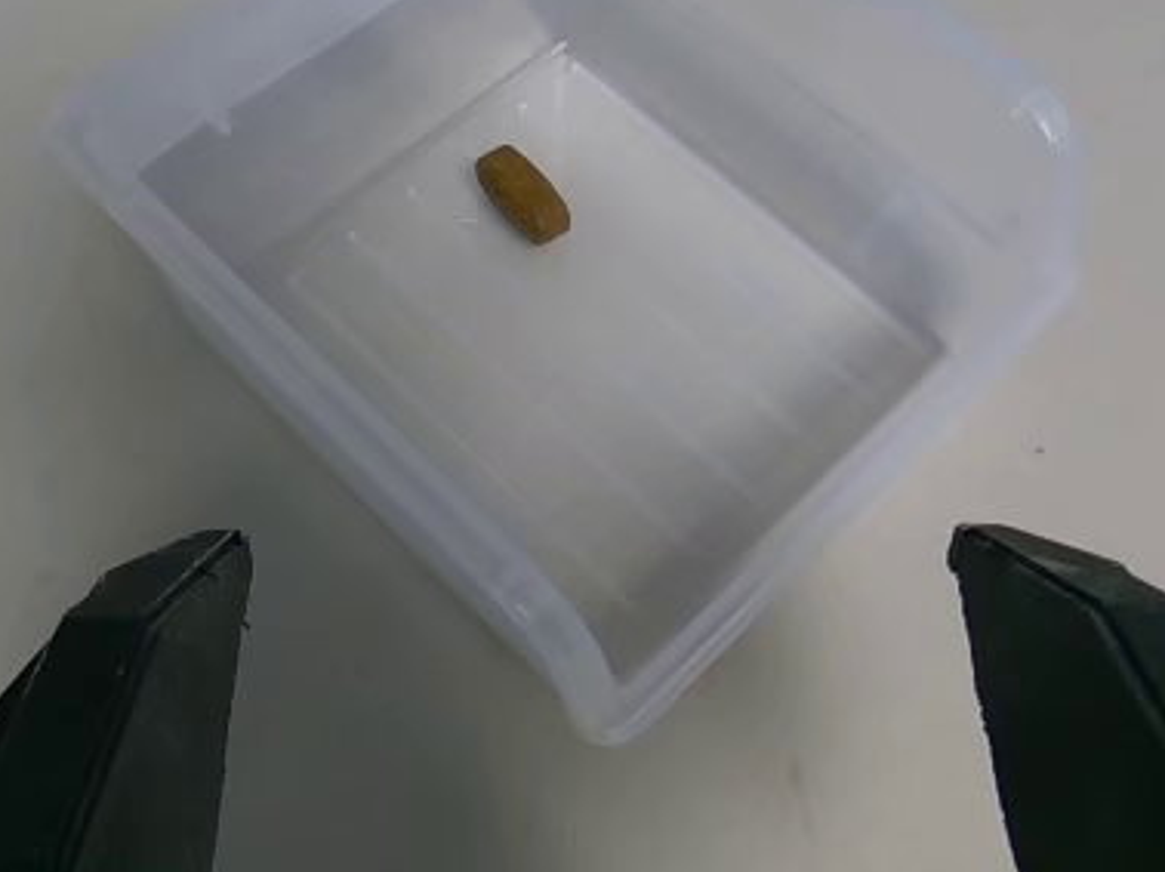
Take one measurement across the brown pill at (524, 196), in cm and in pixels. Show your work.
Physical size ≈ 2.0 cm
Edge pixels: (483, 154), (563, 235)
Size in the image = sqrt((563 - 483)^2 + (235 - 154)^2) = 114 px
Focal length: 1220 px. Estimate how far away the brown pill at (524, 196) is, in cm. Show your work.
Distance from the camera = focal length * physical size / size in the image = 1220 * 2.0 / 114 = 21.4 cm
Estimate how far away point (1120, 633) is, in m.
0.096
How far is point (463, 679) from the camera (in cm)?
17.5
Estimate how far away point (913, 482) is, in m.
0.189
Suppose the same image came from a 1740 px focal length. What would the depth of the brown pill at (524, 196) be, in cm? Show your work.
Distance from the camera = focal length * physical size / size in the image = 1740 * 2.0 / 114 = 30.5 cm
